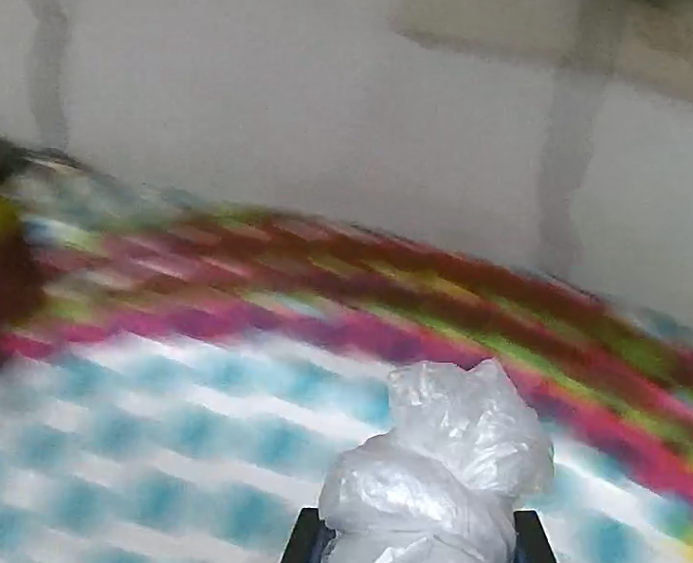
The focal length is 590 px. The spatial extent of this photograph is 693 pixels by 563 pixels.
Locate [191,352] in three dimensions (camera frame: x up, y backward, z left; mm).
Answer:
(-30, -258, 71)

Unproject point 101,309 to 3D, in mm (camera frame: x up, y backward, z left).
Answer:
(-11, -287, 128)

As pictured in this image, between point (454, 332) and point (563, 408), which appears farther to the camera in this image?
point (454, 332)

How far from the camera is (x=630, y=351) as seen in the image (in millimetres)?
250

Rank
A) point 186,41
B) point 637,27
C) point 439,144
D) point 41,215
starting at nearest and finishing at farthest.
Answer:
point 637,27 → point 439,144 → point 186,41 → point 41,215

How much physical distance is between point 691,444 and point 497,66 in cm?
19.1

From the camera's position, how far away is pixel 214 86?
341 millimetres

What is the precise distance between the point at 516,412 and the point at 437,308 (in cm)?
16.7

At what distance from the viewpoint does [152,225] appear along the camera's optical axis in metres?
0.35

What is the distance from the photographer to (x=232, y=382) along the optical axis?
241 mm

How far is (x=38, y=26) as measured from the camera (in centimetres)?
38.4

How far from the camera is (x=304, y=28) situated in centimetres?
29.5

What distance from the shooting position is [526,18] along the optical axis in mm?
237

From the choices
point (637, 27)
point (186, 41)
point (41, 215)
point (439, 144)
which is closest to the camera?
point (637, 27)

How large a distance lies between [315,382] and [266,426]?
0.097ft

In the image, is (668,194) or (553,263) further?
(553,263)

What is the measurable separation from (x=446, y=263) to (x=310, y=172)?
98 mm

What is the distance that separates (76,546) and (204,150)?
0.26m

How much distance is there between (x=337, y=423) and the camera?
22.2 centimetres

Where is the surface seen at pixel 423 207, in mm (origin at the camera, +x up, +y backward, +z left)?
(42, -320, -42)

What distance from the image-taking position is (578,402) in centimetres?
22.5

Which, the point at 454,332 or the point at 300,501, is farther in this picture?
the point at 454,332

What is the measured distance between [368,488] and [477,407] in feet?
0.09
